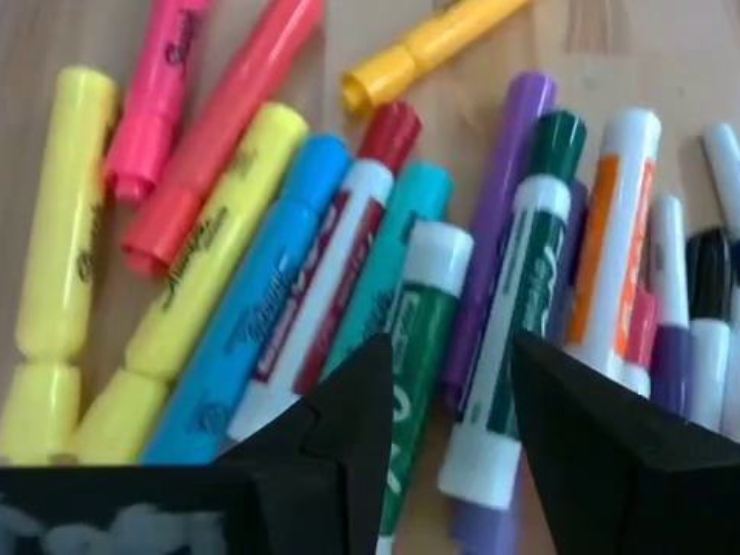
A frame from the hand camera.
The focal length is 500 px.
(1) Estimate the true distance between the point at (327, 296) and the point at (461, 195).
Solution: 0.062 meters.
(2) camera to the point at (461, 195) longer than camera to the point at (327, 296)? Reply YES or NO.
Solution: YES.
(3) Compute the depth of the point at (11, 181) in camera coordinates.
Solution: 0.182 meters.
(4) How far does the point at (252, 111) lie from the point of view of this shot?
Solution: 0.179 meters.
(5) What's the range from the camera to the point at (310, 156)?
Solution: 0.169 meters.
